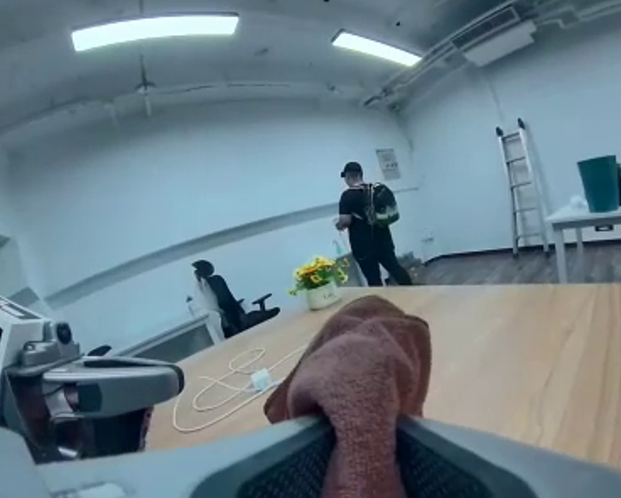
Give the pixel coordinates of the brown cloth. [368, 358]
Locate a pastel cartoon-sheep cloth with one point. no pastel cartoon-sheep cloth in view
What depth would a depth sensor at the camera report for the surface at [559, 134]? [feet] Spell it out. seven feet
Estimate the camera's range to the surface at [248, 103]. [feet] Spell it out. eleven feet
